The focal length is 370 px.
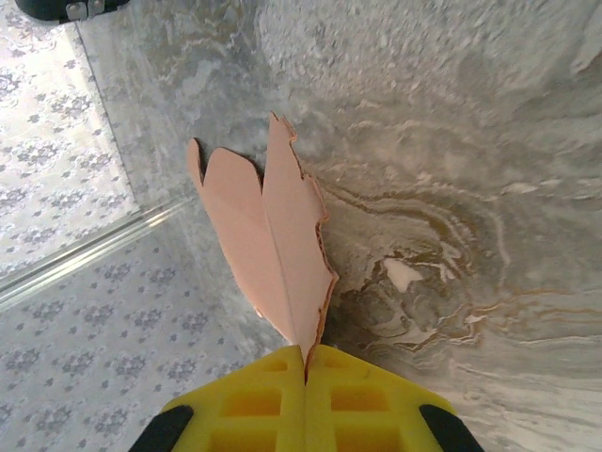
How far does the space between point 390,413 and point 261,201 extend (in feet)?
0.62

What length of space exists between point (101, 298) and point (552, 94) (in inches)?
29.93

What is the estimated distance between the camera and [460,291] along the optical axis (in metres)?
0.15

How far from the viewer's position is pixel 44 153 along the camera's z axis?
512mm

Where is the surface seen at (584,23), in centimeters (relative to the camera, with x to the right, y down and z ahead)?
(6.1, -4.4, 7.9)

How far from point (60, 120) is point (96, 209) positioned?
0.22 m

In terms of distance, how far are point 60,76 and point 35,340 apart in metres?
0.46

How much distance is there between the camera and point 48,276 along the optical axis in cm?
67.4

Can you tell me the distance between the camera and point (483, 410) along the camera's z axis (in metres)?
0.18

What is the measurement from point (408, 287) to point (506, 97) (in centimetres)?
10.0

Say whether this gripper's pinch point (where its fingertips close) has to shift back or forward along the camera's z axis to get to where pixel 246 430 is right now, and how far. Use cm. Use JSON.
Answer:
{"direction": "back", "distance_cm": 3.5}

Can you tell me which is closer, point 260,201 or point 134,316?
point 260,201

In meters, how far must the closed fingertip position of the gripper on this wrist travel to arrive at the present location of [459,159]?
0.08

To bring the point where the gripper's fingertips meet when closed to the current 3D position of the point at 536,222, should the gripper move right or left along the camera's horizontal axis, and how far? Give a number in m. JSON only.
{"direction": "right", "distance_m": 0.069}

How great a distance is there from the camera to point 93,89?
48.8cm

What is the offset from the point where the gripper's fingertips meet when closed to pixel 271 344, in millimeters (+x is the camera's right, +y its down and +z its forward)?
(-38, 106, 349)

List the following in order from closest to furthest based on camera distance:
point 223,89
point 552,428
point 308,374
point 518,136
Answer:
point 308,374, point 518,136, point 552,428, point 223,89

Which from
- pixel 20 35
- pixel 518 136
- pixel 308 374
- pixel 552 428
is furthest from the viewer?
pixel 20 35

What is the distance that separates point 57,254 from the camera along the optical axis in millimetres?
681

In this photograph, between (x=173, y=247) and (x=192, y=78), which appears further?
(x=173, y=247)

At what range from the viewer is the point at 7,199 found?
0.53 meters

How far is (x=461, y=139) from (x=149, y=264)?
0.72 m

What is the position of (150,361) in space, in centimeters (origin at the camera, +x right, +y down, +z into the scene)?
(-27.1, 23.9, 64.9)

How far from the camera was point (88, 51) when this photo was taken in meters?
0.40

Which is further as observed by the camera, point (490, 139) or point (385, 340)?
point (385, 340)

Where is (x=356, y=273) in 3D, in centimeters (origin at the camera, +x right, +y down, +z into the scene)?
(3.0, 2.6, 20.5)

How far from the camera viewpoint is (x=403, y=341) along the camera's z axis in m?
0.20
